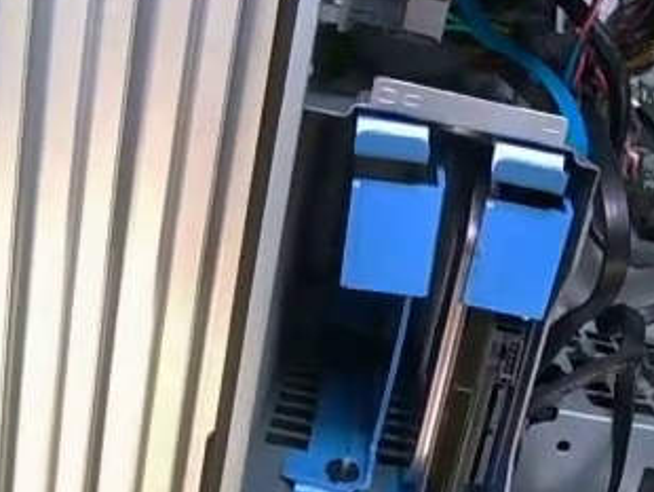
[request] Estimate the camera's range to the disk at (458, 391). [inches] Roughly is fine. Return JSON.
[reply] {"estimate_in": 8}
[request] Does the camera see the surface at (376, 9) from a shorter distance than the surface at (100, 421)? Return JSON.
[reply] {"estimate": true}
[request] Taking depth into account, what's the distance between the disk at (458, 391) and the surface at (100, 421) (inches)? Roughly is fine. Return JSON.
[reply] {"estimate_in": 9}
